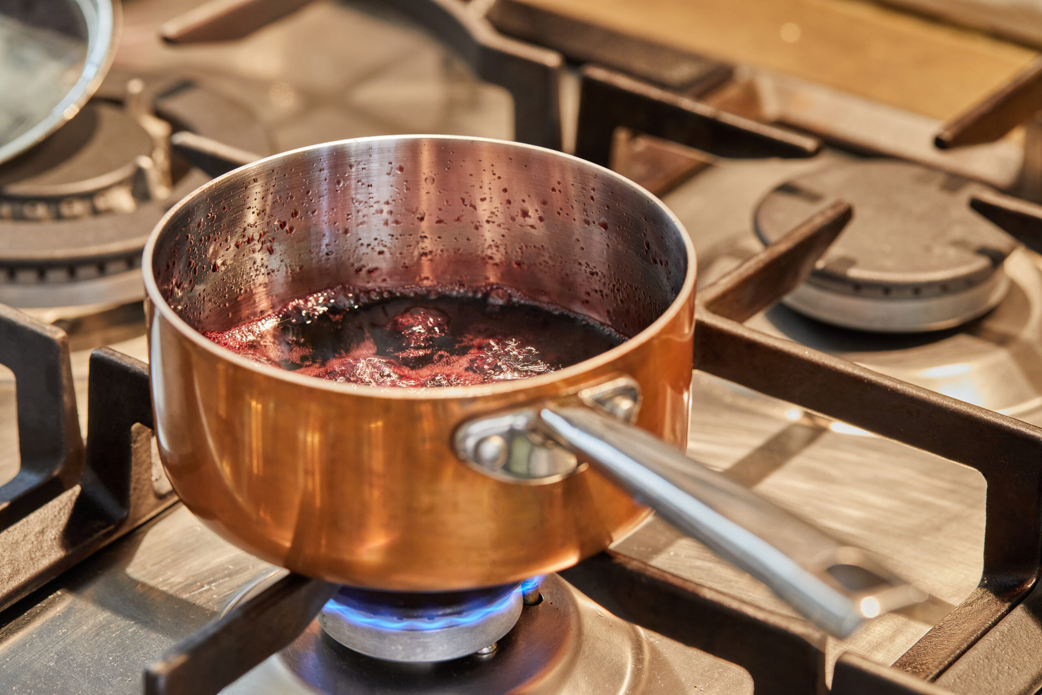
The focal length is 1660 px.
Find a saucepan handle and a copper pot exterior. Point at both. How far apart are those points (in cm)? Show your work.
Saucepan handle: pixel (690, 503), depth ≈ 41.6 cm
Copper pot exterior: pixel (388, 463), depth ≈ 44.4 cm
Difference in the image plane ≈ 7.8 cm
Depth difference = 44.4 − 41.6 = 2.8 cm
Distance = √(difference in the image plane² + depth difference²) = √(7.8² + 2.8²) = 8.3 cm
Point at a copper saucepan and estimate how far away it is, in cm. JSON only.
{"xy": [456, 438], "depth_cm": 43.8}
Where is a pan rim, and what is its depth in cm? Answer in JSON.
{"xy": [417, 393], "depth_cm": 43.3}
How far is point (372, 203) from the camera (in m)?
0.606
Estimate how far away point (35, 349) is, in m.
0.604
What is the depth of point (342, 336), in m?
0.599
